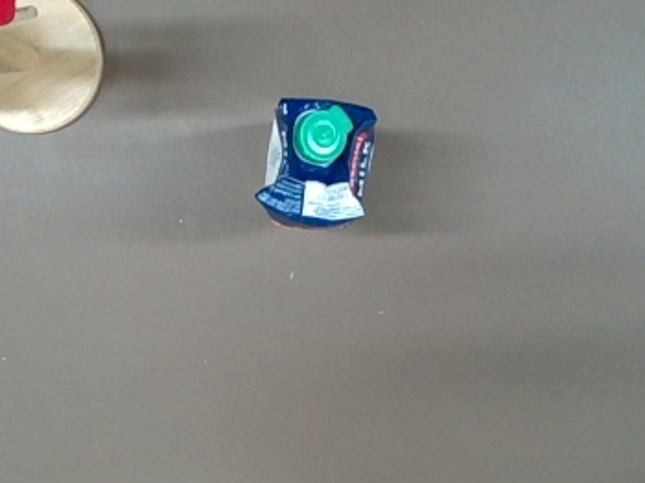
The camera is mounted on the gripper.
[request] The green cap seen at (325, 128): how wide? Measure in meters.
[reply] 0.035m
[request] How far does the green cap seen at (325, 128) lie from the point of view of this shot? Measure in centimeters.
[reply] It's 42.9cm away.
